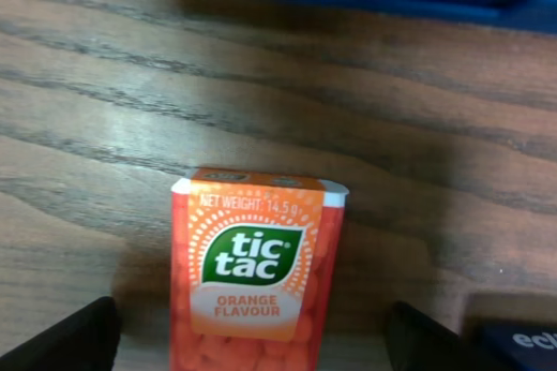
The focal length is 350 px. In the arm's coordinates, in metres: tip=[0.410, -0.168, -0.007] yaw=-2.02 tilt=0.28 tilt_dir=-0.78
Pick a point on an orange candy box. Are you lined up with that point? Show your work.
Orange candy box: at (255, 267)
Spot straight below the gripper: (246, 322)
Error right in the picture ≈ 0.002 m
Error up in the picture ≈ 0.022 m
Picture right, in the arm's axes = (cos(yaw), sin(yaw)) = (cos(-2.02), sin(-2.02)) = (-0.434, -0.901)
Picture up, in the arm's axes = (-sin(yaw), cos(yaw)) = (0.901, -0.434)
Move = error right × picture right + error up × picture up = 0.002 × (-0.434, -0.901) + 0.022 × (0.901, -0.434) = (0.019, -0.011) m
Goal = tip + move = (0.410, -0.168) + (0.019, -0.011) = (0.429, -0.179) m
Distance to move = √(0.019² + (-0.011)²) = 0.022 m
Lined up (within 0.02 m)? 0.022 ≥ 0.02, so no
